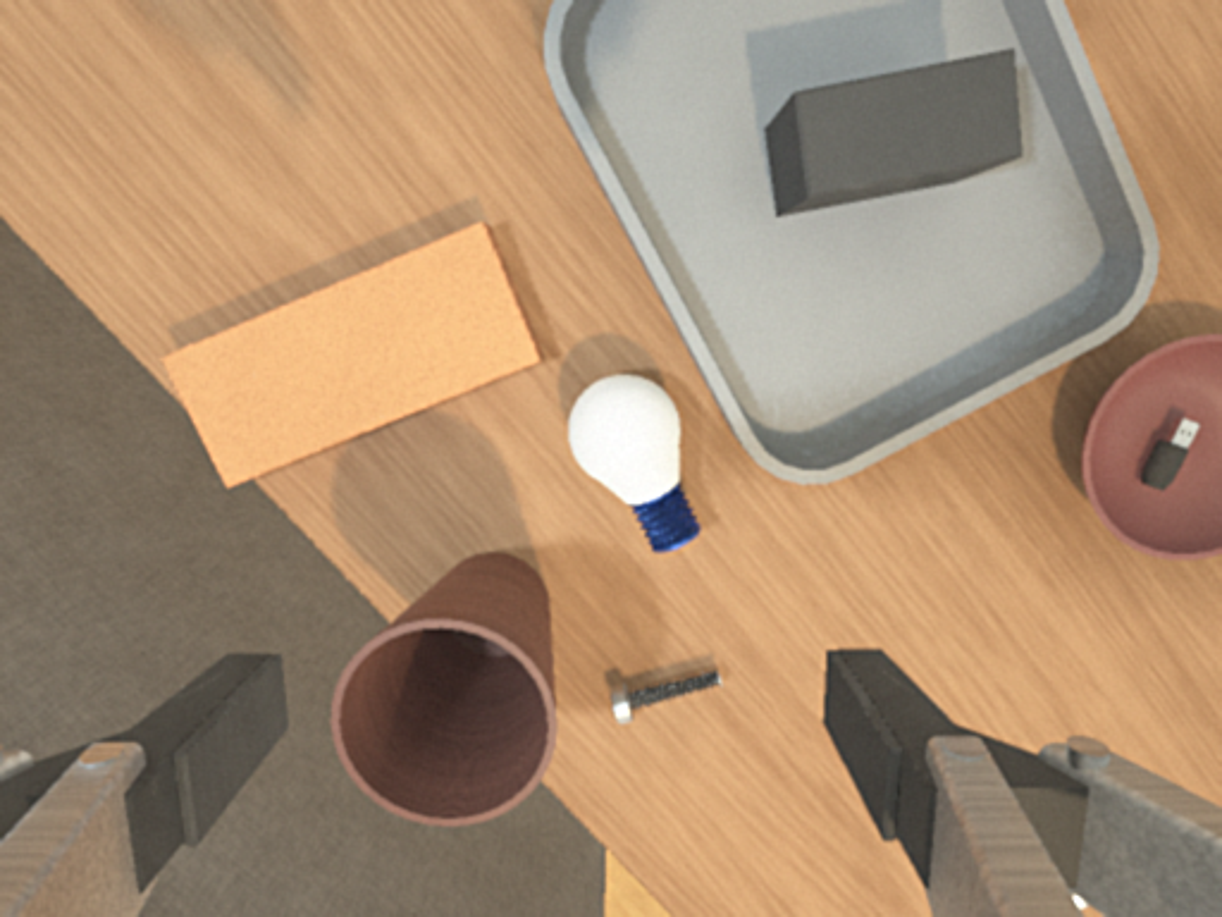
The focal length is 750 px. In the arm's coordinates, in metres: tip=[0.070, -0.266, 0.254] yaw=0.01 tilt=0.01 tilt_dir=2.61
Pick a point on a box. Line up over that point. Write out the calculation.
Box: pixel (356, 354)
Where the gripper would land: (592, 460)
Offset right in the picture: about -0.105 m
Offset up in the picture: about 0.045 m
Picture right, in the arm's axes = (cos(yaw), sin(yaw)) = (cos(0.01), sin(0.01)) = (1.000, 0.010)
Picture up, in the arm's axes = (-sin(yaw), cos(yaw)) = (-0.010, 1.000)
Move = offset right * picture right + offset up * picture up = -0.105 * (1.000, 0.010) + 0.045 * (-0.010, 1.000) = (-0.105, 0.044) m
Target = tip + move = (0.070, -0.266) + (-0.105, 0.044) = (-0.035, -0.222) m
Distance to move = sqrt((-0.105)^2 + 0.044^2) = 0.114 m
Lined up before the move (within 0.02 m)? 0.114 >= 0.02, so no
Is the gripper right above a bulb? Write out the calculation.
Bulb: pixel (636, 454)
Where the gripper would land: (592, 460)
Offset right in the picture: about 0.018 m
Offset up in the picture: about 0.004 m
Picture right, in the arm's axes = (cos(yaw), sin(yaw)) = (cos(0.01), sin(0.01)) = (1.000, 0.010)
Picture up, in the arm's axes = (-sin(yaw), cos(yaw)) = (-0.010, 1.000)
Move = offset right * picture right + offset up * picture up = 0.018 * (1.000, 0.010) + 0.004 * (-0.010, 1.000) = (0.018, 0.004) m
Target = tip + move = (0.070, -0.266) + (0.018, 0.004) = (0.088, -0.262) m
Distance to move = sqrt(0.018^2 + 0.004^2) = 0.018 m
Lined up (within 0.02 m)? 0.018 < 0.02, so yes
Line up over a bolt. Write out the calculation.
Bolt: pixel (657, 693)
Where the gripper would land: (592, 460)
Offset right in the picture: about 0.029 m
Offset up in the picture: about -0.124 m
Picture right, in the arm's axes = (cos(yaw), sin(yaw)) = (cos(0.01), sin(0.01)) = (1.000, 0.010)
Picture up, in the arm's axes = (-sin(yaw), cos(yaw)) = (-0.010, 1.000)
Move = offset right * picture right + offset up * picture up = 0.029 * (1.000, 0.010) + (-0.124) * (-0.010, 1.000) = (0.030, -0.124) m
Target = tip + move = (0.070, -0.266) + (0.030, -0.124) = (0.100, -0.390) m
Distance to move = sqrt(0.030^2 + (-0.124)^2) = 0.128 m
Lined up before the move (within 0.02 m)? 0.128 >= 0.02, so no
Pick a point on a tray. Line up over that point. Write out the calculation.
Tray: pixel (860, 280)
Where the gripper would land: (592, 460)
Offset right in the picture: about 0.122 m
Offset up in the picture: about 0.075 m
Picture right, in the arm's axes = (cos(yaw), sin(yaw)) = (cos(0.01), sin(0.01)) = (1.000, 0.010)
Picture up, in the arm's axes = (-sin(yaw), cos(yaw)) = (-0.010, 1.000)
Move = offset right * picture right + offset up * picture up = 0.122 * (1.000, 0.010) + 0.075 * (-0.010, 1.000) = (0.121, 0.076) m
Target = tip + move = (0.070, -0.266) + (0.121, 0.076) = (0.191, -0.190) m
Distance to move = sqrt(0.121^2 + 0.076^2) = 0.143 m
Lined up before the move (within 0.02 m)? 0.143 >= 0.02, so no
